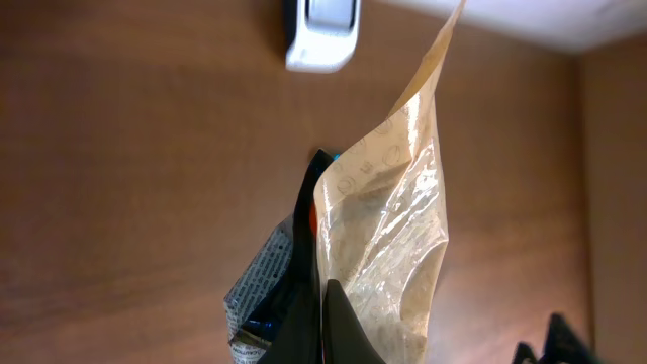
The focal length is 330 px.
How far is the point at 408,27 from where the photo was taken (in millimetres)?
562

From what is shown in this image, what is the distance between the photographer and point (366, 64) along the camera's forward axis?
1.693 feet

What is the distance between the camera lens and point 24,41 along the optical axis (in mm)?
317

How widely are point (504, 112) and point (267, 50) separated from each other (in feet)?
1.716

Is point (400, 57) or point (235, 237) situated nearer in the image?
point (235, 237)

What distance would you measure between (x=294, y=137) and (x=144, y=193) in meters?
0.198

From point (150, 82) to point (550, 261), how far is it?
882mm

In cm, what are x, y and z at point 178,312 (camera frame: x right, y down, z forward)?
(-17.0, 15.1, 37.8)

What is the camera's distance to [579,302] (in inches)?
32.72

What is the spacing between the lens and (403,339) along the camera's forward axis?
0.416 feet

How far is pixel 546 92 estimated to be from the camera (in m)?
0.772

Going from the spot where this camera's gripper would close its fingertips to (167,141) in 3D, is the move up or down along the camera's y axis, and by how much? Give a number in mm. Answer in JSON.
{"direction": "up", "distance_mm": 82}

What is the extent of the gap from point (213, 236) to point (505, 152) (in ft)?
1.989

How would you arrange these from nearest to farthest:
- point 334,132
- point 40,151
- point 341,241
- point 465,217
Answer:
point 341,241 < point 40,151 < point 334,132 < point 465,217

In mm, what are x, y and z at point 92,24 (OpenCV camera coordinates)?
(-246, -167, 343)

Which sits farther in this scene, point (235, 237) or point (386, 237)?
point (235, 237)

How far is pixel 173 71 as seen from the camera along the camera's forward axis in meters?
0.380

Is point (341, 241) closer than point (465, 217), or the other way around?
point (341, 241)

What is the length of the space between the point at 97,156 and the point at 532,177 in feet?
2.654

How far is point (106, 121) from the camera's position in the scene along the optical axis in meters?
0.348

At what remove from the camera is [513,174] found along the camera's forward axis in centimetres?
69.9

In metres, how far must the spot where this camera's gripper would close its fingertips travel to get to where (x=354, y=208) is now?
0.029

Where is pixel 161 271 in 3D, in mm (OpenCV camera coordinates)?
(-185, 101, 370)

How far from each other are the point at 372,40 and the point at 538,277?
2.106 ft

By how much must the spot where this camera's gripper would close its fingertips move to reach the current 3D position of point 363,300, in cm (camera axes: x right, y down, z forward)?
(1.4, 0.7, 1.7)

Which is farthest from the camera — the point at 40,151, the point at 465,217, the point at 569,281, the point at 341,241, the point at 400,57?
the point at 569,281

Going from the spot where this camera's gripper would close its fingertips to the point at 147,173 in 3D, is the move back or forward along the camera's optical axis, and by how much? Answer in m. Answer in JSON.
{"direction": "forward", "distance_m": 0.270}
